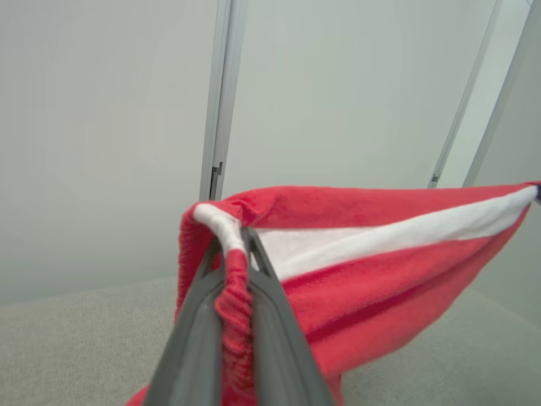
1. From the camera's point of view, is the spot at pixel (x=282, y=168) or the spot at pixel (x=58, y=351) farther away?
the spot at pixel (x=282, y=168)
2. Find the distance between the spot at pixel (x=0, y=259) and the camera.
18.8 in
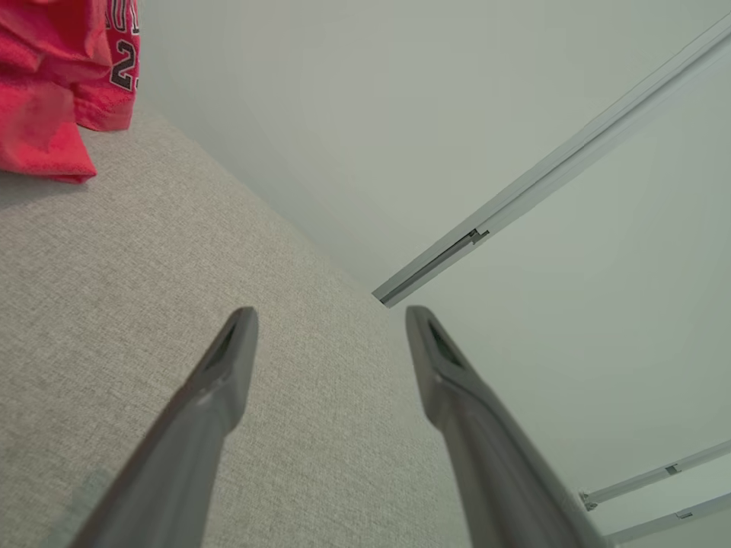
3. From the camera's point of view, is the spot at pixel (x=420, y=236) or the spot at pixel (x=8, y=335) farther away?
the spot at pixel (x=420, y=236)
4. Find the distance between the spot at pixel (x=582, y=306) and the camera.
32.5 in
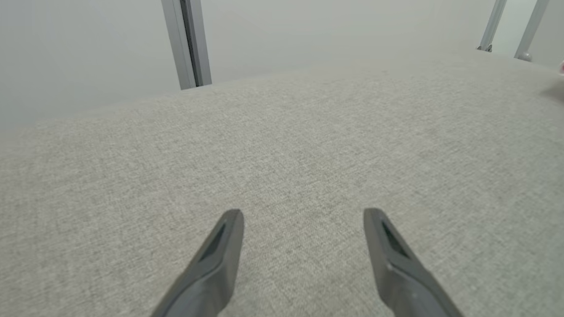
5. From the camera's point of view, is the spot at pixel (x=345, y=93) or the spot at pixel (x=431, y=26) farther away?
the spot at pixel (x=431, y=26)
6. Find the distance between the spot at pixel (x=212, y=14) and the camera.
22.8 in
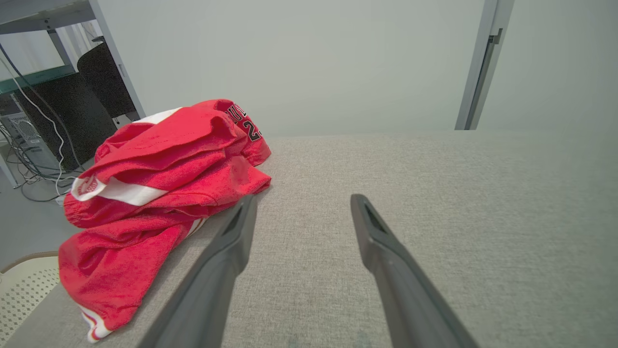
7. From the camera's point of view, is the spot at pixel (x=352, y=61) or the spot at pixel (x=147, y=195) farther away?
the spot at pixel (x=352, y=61)
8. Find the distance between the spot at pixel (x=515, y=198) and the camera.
9.3 in
